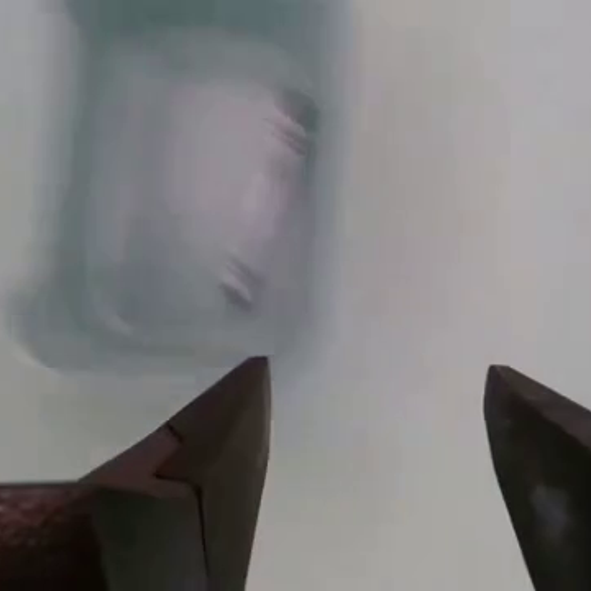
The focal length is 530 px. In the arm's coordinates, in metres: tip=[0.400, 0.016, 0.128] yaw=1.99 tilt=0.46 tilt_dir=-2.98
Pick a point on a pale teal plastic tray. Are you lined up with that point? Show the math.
Pale teal plastic tray: pixel (187, 196)
Where the gripper would land: (323, 364)
Error right in the image ≈ -0.059 m
Error up in the image ≈ 0.072 m
Image right, in the arm's axes = (cos(yaw), sin(yaw)) = (cos(1.99), sin(1.99)) = (-0.407, 0.913)
Image up, in the arm's axes = (-sin(yaw), cos(yaw)) = (-0.913, -0.407)
Move = error right × image right + error up × image up = -0.059 × (-0.407, 0.913) + 0.072 × (-0.913, -0.407) = (-0.042, -0.083) m
Target = tip + move = (0.400, 0.016) + (-0.042, -0.083) = (0.358, -0.067) m
Distance to move = √((-0.042)² + (-0.083)²) = 0.093 m
Lined up (within 0.02 m)? 0.093 ≥ 0.02, so no
